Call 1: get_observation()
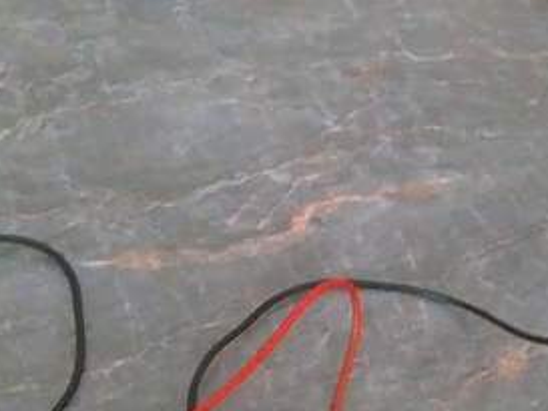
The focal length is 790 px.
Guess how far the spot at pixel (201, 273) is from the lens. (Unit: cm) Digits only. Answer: 34.0
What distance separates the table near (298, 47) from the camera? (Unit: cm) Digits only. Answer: 44.7
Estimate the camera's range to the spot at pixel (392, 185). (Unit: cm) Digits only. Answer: 38.9
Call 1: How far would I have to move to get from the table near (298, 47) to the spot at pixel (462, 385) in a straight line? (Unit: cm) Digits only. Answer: 21.6
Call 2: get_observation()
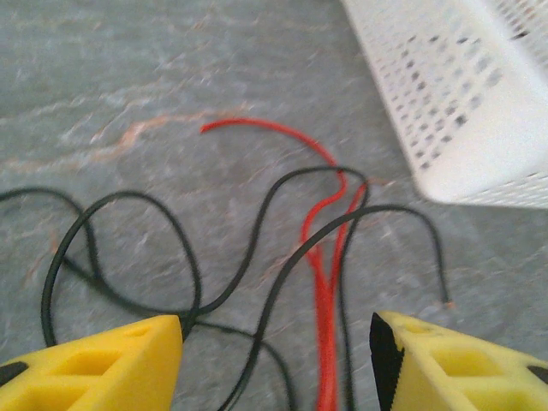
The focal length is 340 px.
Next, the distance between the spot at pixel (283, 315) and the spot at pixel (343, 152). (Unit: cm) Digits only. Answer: 12.2
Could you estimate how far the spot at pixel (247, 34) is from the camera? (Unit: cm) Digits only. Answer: 26.7
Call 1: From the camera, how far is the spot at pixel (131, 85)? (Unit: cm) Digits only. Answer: 40.9
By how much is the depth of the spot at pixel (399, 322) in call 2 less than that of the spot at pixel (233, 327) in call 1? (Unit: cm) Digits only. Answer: 24.3
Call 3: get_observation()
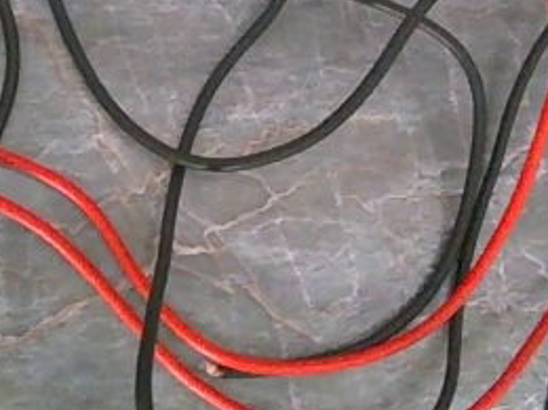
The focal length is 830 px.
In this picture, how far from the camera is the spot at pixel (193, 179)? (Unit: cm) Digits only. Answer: 20.2
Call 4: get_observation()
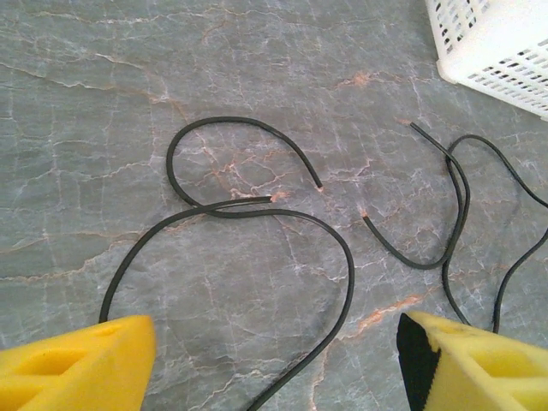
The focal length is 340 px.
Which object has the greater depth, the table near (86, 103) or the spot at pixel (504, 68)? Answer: spot at pixel (504, 68)
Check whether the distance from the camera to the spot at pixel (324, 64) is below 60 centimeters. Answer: yes
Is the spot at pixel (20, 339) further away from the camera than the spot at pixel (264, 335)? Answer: no
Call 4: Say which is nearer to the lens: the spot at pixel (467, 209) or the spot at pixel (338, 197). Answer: spot at pixel (338, 197)
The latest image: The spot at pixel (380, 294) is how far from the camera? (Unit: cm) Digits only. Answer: 20.3
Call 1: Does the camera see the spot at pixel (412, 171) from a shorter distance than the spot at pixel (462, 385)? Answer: no
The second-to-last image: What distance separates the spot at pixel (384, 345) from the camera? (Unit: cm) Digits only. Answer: 20.6
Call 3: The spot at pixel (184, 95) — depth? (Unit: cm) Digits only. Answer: 20.2
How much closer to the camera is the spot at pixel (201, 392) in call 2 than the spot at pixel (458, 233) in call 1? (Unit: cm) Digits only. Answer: 24.0
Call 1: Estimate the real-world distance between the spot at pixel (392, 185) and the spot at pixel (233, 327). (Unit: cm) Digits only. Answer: 11.5
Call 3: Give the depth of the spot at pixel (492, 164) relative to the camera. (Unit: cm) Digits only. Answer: 22.0
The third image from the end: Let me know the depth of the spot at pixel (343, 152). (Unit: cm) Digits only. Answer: 23.2
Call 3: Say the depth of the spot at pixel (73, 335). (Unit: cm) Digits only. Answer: 19.3
